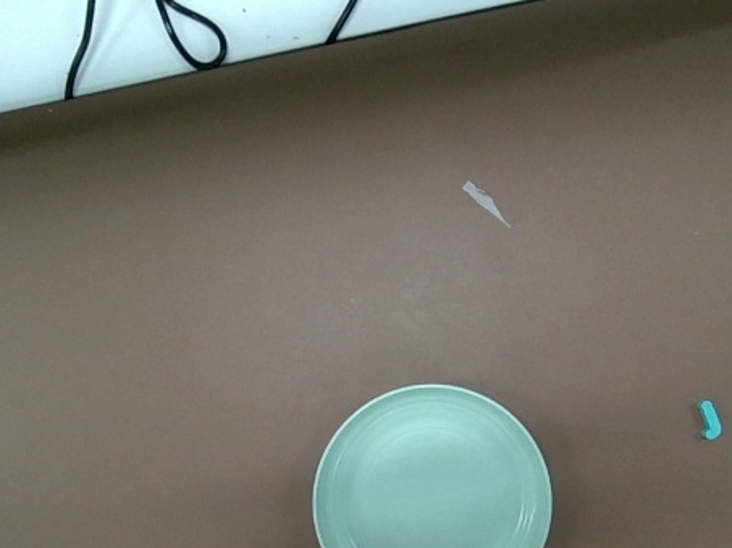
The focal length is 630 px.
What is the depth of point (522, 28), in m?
0.542
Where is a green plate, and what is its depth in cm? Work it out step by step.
Position in the image: (433, 482)
Opposite edges: (314, 503), (550, 503)
Size in pixels = 550 - 314 = 236 px
Actual size ~ 19.7 cm
Distance from the camera = focal length * actual size / size in pixels = 630 * 19.7 / 236 = 52.6 cm
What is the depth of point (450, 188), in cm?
54.4
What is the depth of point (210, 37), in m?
0.534
